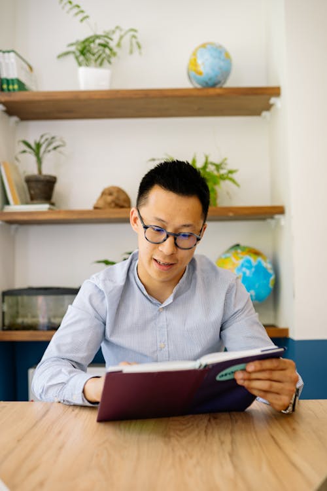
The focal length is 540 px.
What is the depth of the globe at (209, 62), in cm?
279.7
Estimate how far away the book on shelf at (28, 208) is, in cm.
282.6
